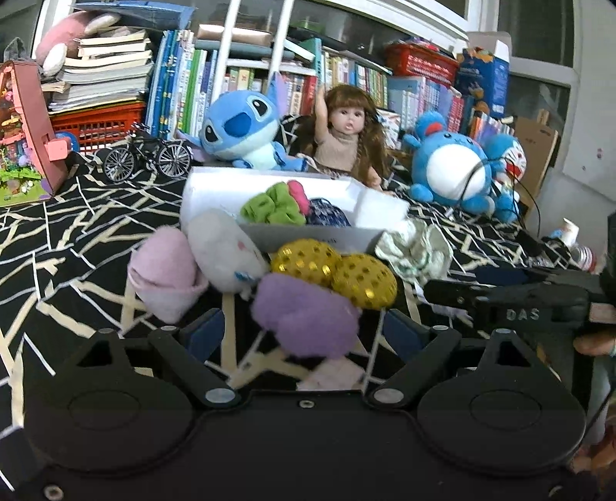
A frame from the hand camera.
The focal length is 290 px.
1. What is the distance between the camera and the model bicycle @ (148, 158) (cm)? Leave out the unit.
46
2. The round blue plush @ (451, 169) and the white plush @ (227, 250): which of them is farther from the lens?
round blue plush
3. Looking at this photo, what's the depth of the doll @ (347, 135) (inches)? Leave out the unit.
21
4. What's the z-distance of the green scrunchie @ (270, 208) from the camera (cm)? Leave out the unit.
32
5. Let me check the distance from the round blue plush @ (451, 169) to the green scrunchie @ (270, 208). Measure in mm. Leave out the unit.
452
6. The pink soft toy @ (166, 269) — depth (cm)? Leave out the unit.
18
